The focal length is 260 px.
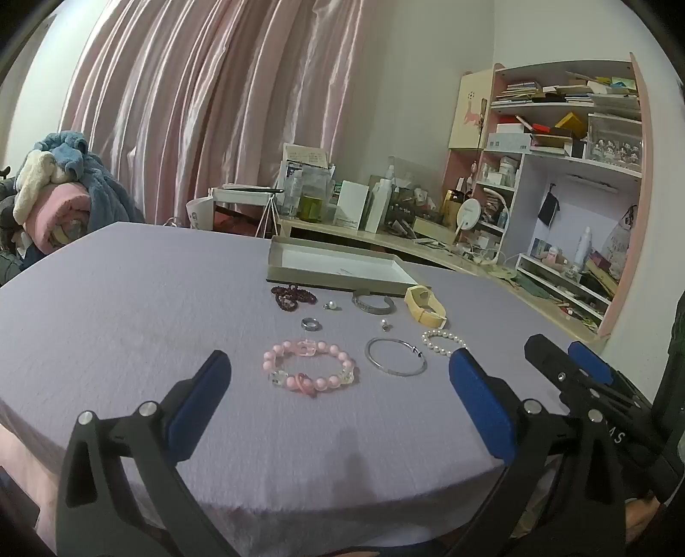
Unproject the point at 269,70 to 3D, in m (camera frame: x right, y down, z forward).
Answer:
(-0.340, -0.980, 0.904)

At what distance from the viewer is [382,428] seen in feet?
0.635

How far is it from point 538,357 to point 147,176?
4.730 ft

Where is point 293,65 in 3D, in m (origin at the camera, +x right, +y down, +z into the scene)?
(-0.242, -1.074, 0.976)

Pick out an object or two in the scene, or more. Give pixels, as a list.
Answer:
- pink bead bracelet (309, 363)

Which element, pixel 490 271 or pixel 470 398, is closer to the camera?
pixel 470 398

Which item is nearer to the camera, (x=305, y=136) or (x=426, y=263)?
(x=426, y=263)

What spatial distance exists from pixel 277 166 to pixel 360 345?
3.692 ft

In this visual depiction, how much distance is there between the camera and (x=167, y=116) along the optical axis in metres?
0.854

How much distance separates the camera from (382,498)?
0.131m

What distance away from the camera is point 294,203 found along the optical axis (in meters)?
0.945

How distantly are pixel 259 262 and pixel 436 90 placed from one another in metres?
1.497

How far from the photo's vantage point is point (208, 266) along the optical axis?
0.403 meters

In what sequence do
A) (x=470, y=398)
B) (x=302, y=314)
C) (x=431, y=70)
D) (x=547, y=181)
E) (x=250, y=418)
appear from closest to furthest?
1. (x=470, y=398)
2. (x=250, y=418)
3. (x=302, y=314)
4. (x=547, y=181)
5. (x=431, y=70)

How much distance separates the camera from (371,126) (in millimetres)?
1212

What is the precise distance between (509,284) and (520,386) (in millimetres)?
737

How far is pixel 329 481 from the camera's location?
0.139 m

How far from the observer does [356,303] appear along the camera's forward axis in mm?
400
